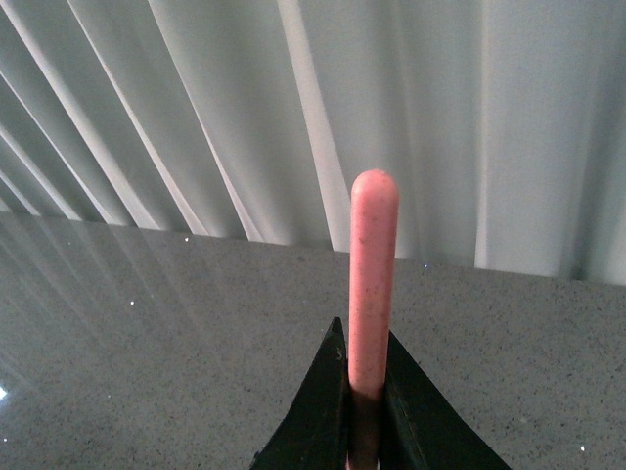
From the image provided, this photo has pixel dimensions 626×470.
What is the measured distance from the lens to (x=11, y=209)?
1049 millimetres

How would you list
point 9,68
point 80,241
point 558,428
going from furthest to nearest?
point 80,241 > point 9,68 > point 558,428

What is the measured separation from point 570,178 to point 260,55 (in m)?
0.346

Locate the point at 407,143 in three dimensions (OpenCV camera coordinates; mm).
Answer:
(111, -115, 462)

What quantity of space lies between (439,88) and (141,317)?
480 millimetres

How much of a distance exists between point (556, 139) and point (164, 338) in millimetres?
484

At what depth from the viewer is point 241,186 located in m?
0.547

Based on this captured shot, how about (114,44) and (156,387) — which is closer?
(156,387)

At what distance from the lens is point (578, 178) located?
37.5 cm

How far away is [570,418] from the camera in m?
0.303

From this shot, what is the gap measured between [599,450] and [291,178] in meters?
0.423

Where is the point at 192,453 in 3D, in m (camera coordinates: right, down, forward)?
(-0.114, 0.200, 0.361)

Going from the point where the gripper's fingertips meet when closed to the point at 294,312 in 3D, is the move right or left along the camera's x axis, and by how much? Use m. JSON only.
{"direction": "left", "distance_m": 0.031}

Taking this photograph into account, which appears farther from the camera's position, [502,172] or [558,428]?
[502,172]

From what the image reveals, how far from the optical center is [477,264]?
46.5cm

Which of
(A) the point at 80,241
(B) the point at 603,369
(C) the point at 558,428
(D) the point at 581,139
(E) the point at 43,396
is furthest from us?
(A) the point at 80,241

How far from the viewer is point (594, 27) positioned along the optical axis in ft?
0.964

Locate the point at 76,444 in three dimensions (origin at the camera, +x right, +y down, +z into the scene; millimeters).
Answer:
(-247, 213, 402)

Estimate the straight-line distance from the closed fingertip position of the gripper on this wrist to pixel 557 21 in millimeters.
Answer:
311

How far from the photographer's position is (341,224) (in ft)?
1.698

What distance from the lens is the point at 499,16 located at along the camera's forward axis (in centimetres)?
29.0

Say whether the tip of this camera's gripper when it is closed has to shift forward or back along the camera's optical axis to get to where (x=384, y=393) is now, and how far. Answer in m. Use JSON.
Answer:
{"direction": "back", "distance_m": 0.028}

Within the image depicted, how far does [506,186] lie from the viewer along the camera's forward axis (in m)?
0.377

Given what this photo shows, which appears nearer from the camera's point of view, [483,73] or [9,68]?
[483,73]

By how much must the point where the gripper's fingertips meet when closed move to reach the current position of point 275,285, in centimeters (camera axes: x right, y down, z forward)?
(-6.0, 3.9, 42.5)

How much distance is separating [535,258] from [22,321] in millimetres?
738
